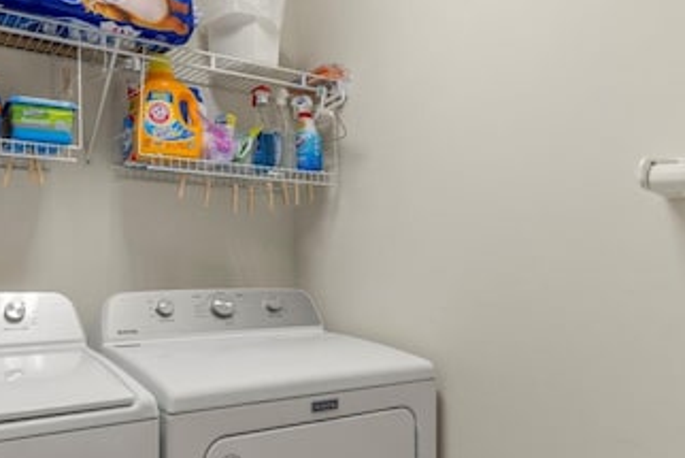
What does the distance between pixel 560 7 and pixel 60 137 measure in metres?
1.26

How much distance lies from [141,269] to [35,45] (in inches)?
28.6

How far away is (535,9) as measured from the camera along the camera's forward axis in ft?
5.15

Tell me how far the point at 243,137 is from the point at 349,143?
0.35m

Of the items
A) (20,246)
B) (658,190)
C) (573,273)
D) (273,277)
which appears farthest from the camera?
(273,277)

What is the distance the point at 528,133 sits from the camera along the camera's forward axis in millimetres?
1568

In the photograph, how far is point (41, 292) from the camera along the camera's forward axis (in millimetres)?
1728

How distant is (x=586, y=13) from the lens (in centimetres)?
147

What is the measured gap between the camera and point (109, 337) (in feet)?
5.73

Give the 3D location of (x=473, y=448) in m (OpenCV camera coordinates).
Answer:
(0.35, 0.59, 1.67)

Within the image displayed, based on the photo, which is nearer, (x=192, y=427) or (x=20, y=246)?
(x=192, y=427)

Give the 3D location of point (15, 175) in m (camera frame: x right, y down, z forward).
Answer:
(-0.96, -0.15, 1.86)

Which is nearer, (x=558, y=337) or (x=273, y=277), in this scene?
(x=558, y=337)

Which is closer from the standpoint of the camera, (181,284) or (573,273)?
(573,273)

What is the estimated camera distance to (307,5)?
2.38 meters

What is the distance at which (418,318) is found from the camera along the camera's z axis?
185 cm

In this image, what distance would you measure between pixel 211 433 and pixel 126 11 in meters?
1.07

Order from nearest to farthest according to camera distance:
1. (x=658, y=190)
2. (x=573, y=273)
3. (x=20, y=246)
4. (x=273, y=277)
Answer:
1. (x=658, y=190)
2. (x=573, y=273)
3. (x=20, y=246)
4. (x=273, y=277)

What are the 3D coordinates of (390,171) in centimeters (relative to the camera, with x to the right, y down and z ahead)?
(14, -17, 196)

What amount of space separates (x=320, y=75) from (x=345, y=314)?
791 millimetres

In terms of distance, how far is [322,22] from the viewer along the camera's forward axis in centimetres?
228

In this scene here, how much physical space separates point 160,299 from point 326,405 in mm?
668

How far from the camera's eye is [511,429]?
5.16ft
